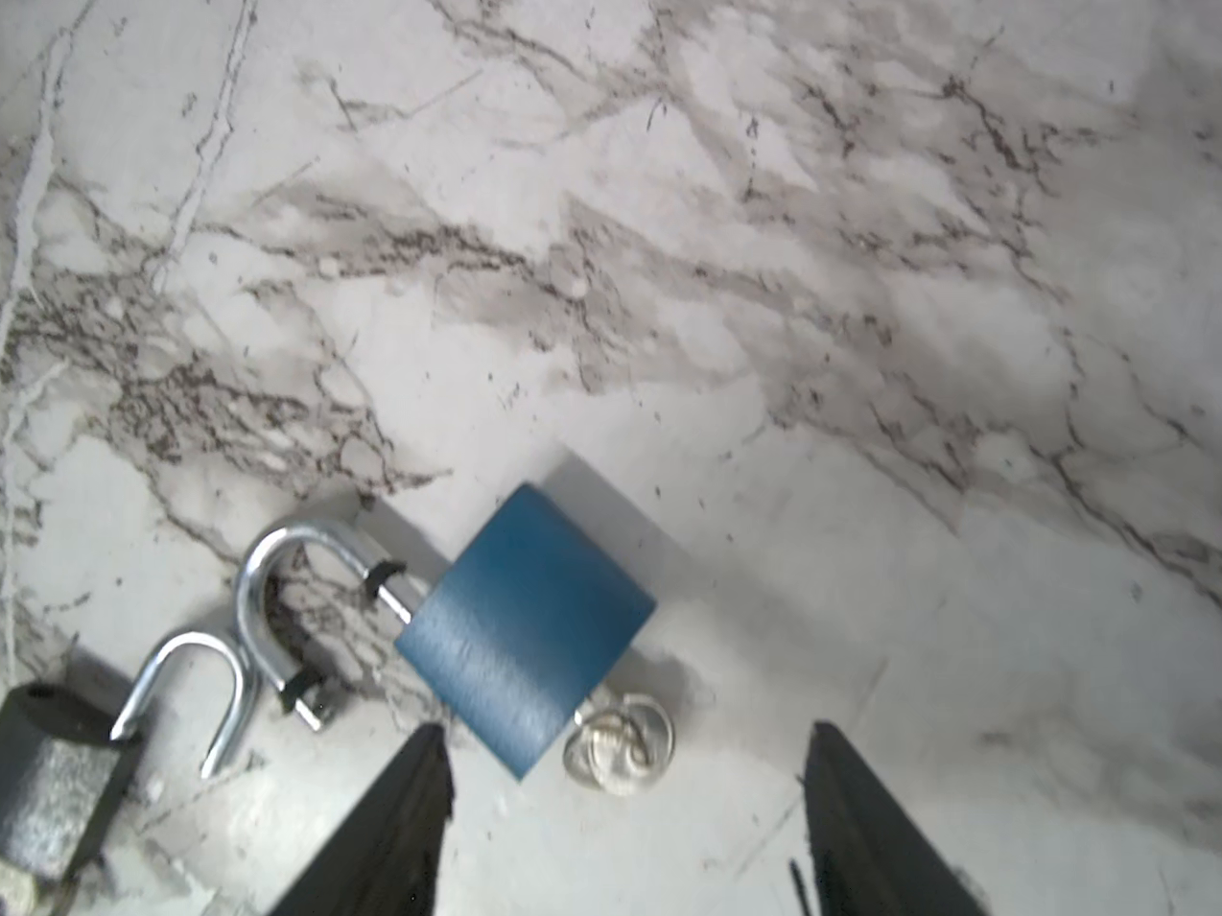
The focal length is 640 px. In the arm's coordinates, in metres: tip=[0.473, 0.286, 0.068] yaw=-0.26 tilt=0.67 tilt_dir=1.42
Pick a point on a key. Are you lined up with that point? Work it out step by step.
Key: pixel (623, 745)
Spot straight below the gripper: (646, 682)
Gap right in the picture ≈ -0.005 m
Gap up in the picture ≈ -0.013 m
Picture right, in the arm's axes = (cos(yaw), sin(yaw)) = (cos(-0.26), sin(-0.26)) = (0.966, -0.257)
Picture up, in the arm's axes = (-sin(yaw), cos(yaw)) = (0.257, 0.966)
Move = gap right × picture right + gap up × picture up = -0.005 × (0.966, -0.257) + (-0.013) × (0.257, 0.966) = (-0.008, -0.011) m
New position = tip + move = (0.473, 0.286) + (-0.008, -0.011) = (0.465, 0.275) m
Length of the move = √((-0.008)² + (-0.011)²) = 0.014 m
Lined up (within 0.02 m)? 0.014 < 0.02, so yes
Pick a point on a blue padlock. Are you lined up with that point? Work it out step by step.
Blue padlock: pixel (528, 625)
Spot straight below the gripper: (646, 682)
Gap right in the picture ≈ -0.024 m
Gap up in the picture ≈ 0.013 m
Picture right, in the arm's axes = (cos(yaw), sin(yaw)) = (cos(-0.26), sin(-0.26)) = (0.966, -0.257)
Picture up, in the arm's axes = (-sin(yaw), cos(yaw)) = (0.257, 0.966)
Move = gap right × picture right + gap up × picture up = -0.024 × (0.966, -0.257) + 0.013 × (0.257, 0.966) = (-0.020, 0.019) m
New position = tip + move = (0.473, 0.286) + (-0.020, 0.019) = (0.453, 0.305) m
Length of the move = √((-0.020)² + 0.019²) = 0.028 m
Lined up (within 0.02 m)? 0.028 ≥ 0.02, so no
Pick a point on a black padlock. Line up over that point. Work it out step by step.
Black padlock: pixel (38, 790)
Spot straight below the gripper: (646, 682)
Gap right in the picture ≈ -0.136 m
Gap up in the picture ≈ -0.022 m
Picture right, in the arm's axes = (cos(yaw), sin(yaw)) = (cos(-0.26), sin(-0.26)) = (0.966, -0.257)
Picture up, in the arm's axes = (-sin(yaw), cos(yaw)) = (0.257, 0.966)
Move = gap right × picture right + gap up × picture up = -0.136 × (0.966, -0.257) + (-0.022) × (0.257, 0.966) = (-0.137, 0.014) m
New position = tip + move = (0.473, 0.286) + (-0.137, 0.014) = (0.336, 0.300) m
Length of the move = √((-0.137)² + 0.014²) = 0.138 m
Lined up already (within 0.02 m)? 0.138 ≥ 0.02, so no
